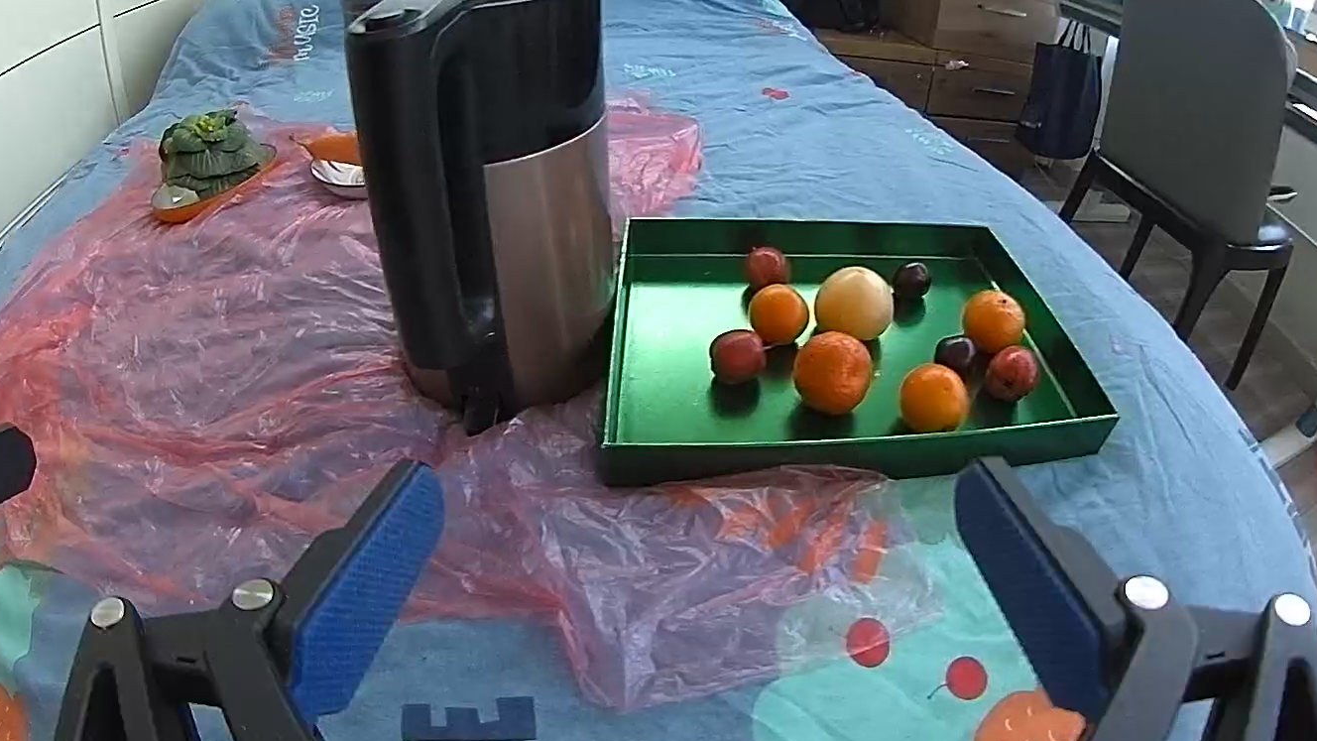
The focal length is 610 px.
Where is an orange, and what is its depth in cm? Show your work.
Position in the image: (829, 364)
Opposite edges: (819, 411), (844, 334)
Span in pixels = √((844 - 819)² + (411 - 334)²) = 81 px
True span ≈ 4.5 cm
Depth = focal length · true span / span in pixels = 610 · 4.5 / 81 = 33.9 cm
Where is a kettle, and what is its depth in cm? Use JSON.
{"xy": [477, 91], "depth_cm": 23.2}
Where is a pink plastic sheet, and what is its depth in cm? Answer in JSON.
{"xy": [207, 387], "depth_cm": 30.9}
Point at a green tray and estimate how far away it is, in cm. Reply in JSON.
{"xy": [669, 423], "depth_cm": 33.3}
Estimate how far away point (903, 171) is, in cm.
62.3
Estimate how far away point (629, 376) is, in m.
0.36
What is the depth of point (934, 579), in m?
0.25
